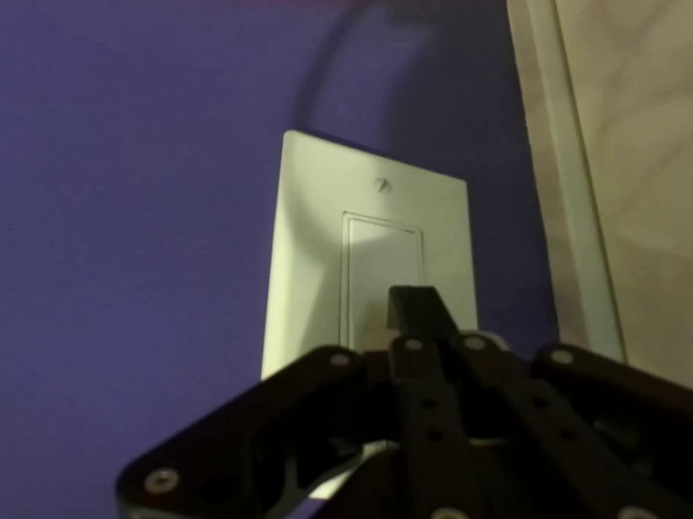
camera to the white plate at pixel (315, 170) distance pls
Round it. 19 cm
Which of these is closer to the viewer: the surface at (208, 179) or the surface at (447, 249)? the surface at (208, 179)
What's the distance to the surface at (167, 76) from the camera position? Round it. 18 cm
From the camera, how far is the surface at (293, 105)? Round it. 20 cm
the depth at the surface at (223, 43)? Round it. 19 cm
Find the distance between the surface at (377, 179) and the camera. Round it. 20 cm
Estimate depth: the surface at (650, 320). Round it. 20 cm
